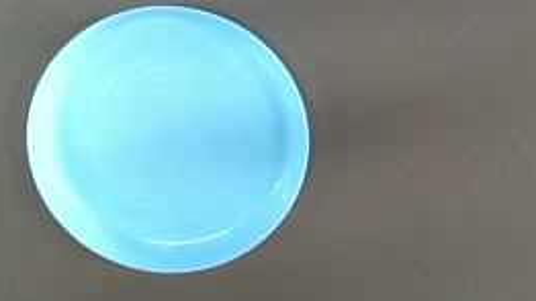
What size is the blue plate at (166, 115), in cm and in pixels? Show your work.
Real span ≈ 18.4 cm
Opposite edges: (27, 139), (307, 139)
Span in the image = 307 - 27 = 280 px
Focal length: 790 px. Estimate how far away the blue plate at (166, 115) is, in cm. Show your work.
Distance = focal length * real span / span in the image = 790 * 18.4 / 280 = 51.9 cm
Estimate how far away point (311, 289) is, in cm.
56.7
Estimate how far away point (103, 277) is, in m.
0.56
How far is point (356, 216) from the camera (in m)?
0.56
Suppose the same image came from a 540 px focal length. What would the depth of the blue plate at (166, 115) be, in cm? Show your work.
Distance = focal length * real span / span in the image = 540 * 18.4 / 280 = 35.5 cm
